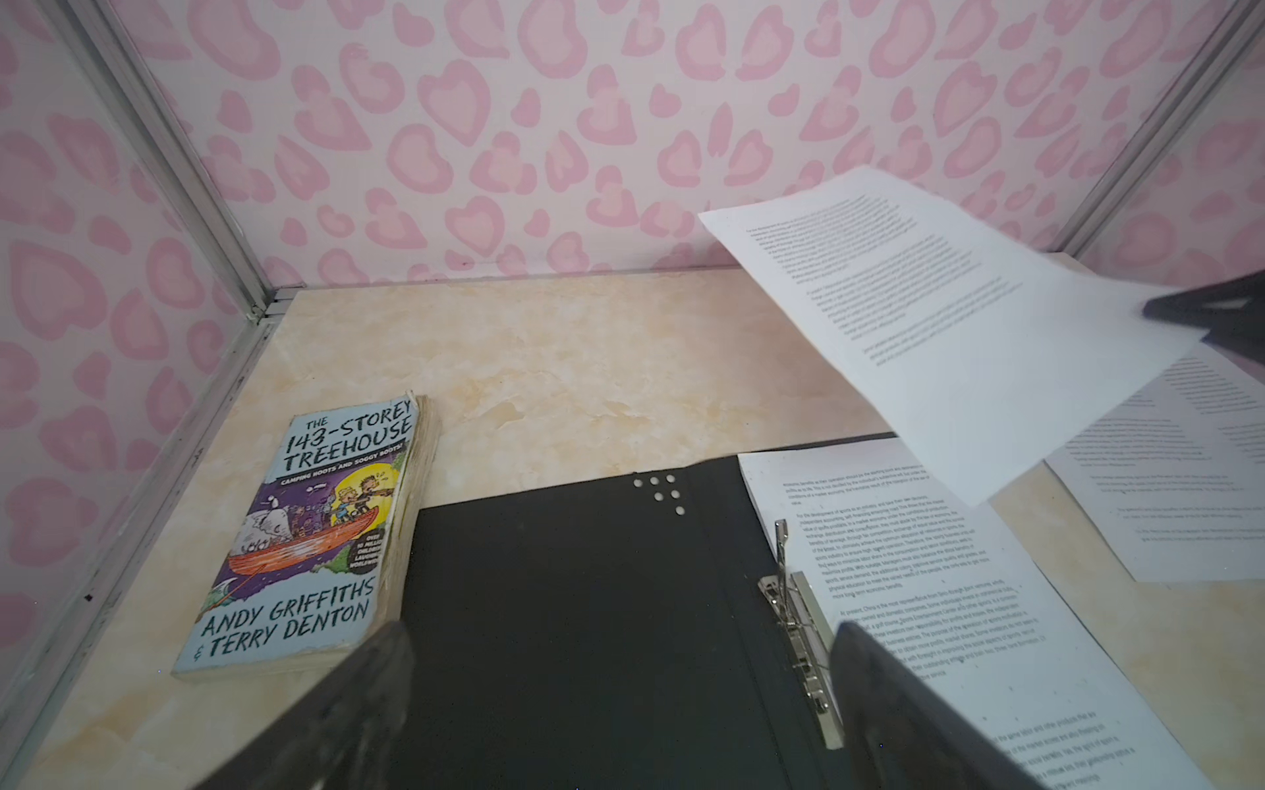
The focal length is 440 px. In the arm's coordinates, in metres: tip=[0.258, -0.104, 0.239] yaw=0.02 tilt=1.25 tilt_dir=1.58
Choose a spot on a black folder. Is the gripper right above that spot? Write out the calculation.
Black folder: at (603, 667)
Where the gripper would land: (596, 784)
Gap right in the picture: about 0.003 m
Gap up in the picture: about 0.056 m
Picture right, in the arm's axes = (cos(yaw), sin(yaw)) = (cos(0.02), sin(0.02)) = (1.000, 0.020)
Picture up, in the arm's axes = (-sin(yaw), cos(yaw)) = (-0.020, 1.000)
Move = gap right * picture right + gap up * picture up = 0.003 * (1.000, 0.020) + 0.056 * (-0.020, 1.000) = (0.002, 0.056) m
Goal = tip + move = (0.258, -0.104) + (0.002, 0.056) = (0.260, -0.048) m
Distance to move = sqrt(0.002^2 + 0.056^2) = 0.056 m
Lined up (within 0.02 m)? 0.056 >= 0.02, so no
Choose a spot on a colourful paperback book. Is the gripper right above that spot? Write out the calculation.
Colourful paperback book: at (309, 580)
Where the gripper would land: (596, 784)
Gap right in the picture: about -0.197 m
Gap up in the picture: about 0.099 m
Picture right, in the arm's axes = (cos(yaw), sin(yaw)) = (cos(0.02), sin(0.02)) = (1.000, 0.020)
Picture up, in the arm's axes = (-sin(yaw), cos(yaw)) = (-0.020, 1.000)
Move = gap right * picture right + gap up * picture up = -0.197 * (1.000, 0.020) + 0.099 * (-0.020, 1.000) = (-0.199, 0.095) m
Goal = tip + move = (0.258, -0.104) + (-0.199, 0.095) = (0.059, -0.009) m
Distance to move = sqrt((-0.199)^2 + 0.095^2) = 0.221 m
Lined up (within 0.02 m)? 0.221 >= 0.02, so no
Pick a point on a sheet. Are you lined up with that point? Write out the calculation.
Sheet: at (911, 563)
Where the gripper would land: (596, 784)
Gap right in the picture: about 0.244 m
Gap up in the picture: about 0.123 m
Picture right, in the arm's axes = (cos(yaw), sin(yaw)) = (cos(0.02), sin(0.02)) = (1.000, 0.020)
Picture up, in the arm's axes = (-sin(yaw), cos(yaw)) = (-0.020, 1.000)
Move = gap right * picture right + gap up * picture up = 0.244 * (1.000, 0.020) + 0.123 * (-0.020, 1.000) = (0.242, 0.128) m
Goal = tip + move = (0.258, -0.104) + (0.242, 0.128) = (0.500, 0.024) m
Distance to move = sqrt(0.242^2 + 0.128^2) = 0.274 m
Lined up (within 0.02 m)? 0.274 >= 0.02, so no
